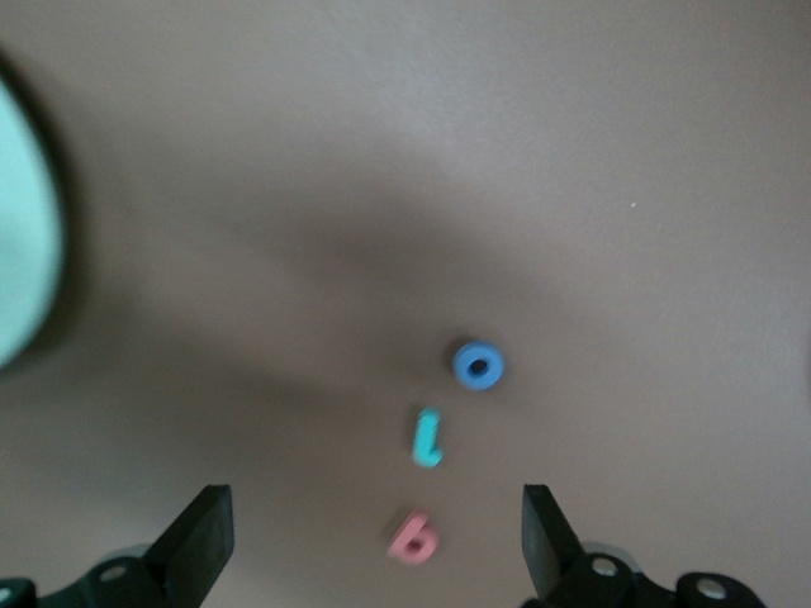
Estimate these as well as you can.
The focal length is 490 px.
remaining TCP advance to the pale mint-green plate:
7.1cm
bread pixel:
not visible
